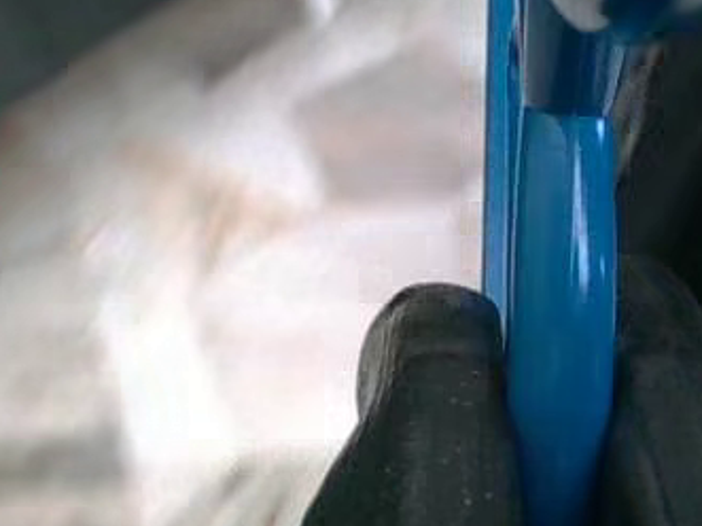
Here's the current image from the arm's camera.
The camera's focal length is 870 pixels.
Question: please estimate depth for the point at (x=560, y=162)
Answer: 7.3 cm

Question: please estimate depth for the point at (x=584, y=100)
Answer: 7.3 cm

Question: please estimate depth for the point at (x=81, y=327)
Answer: 105.1 cm

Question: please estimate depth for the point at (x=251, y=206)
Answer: 109.7 cm

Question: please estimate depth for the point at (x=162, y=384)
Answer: 98.3 cm

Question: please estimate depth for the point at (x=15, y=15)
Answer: 88.4 cm

